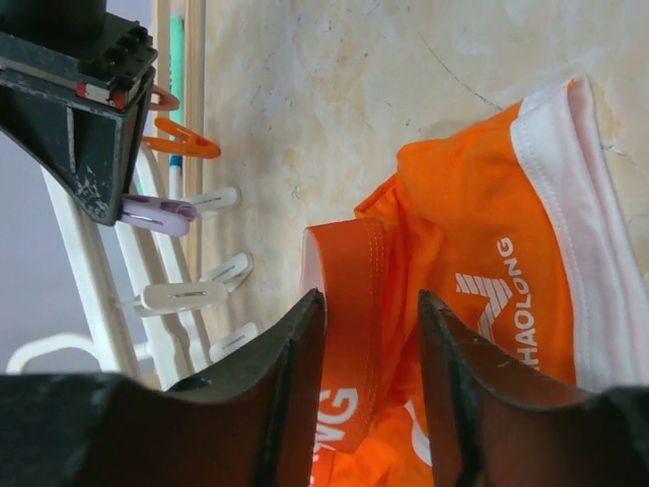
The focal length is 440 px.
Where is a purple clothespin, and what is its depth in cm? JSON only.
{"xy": [162, 215], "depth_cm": 25.6}
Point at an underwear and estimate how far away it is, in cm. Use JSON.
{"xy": [488, 227], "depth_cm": 14.3}
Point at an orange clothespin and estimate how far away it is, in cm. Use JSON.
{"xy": [195, 146], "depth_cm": 36.3}
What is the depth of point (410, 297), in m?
0.164
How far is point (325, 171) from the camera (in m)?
0.261
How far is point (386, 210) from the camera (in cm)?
17.9
